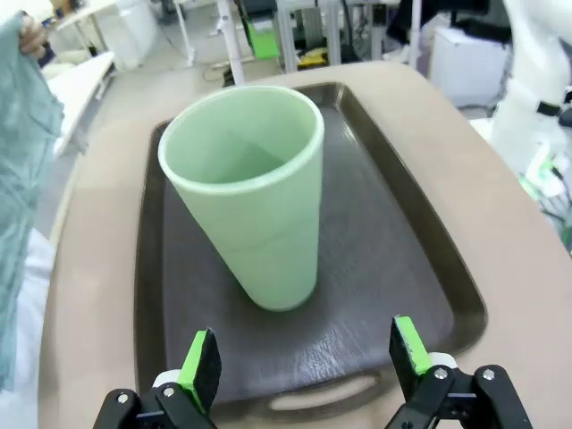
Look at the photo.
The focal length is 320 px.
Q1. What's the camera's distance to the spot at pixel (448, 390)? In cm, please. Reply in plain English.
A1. Measured from the camera, the spot at pixel (448, 390) is 8.2 cm away.

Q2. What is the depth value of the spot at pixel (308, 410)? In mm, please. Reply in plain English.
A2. Seen from the camera, the spot at pixel (308, 410) lies at a depth of 220 mm.

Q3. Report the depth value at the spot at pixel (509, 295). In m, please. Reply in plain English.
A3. The camera is separated from the spot at pixel (509, 295) by 0.251 m.

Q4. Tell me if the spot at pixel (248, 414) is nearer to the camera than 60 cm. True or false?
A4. true

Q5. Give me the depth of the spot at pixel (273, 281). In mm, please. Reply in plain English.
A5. The estimated depth of the spot at pixel (273, 281) from the camera is 220 mm.

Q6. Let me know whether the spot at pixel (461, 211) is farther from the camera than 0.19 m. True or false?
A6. true

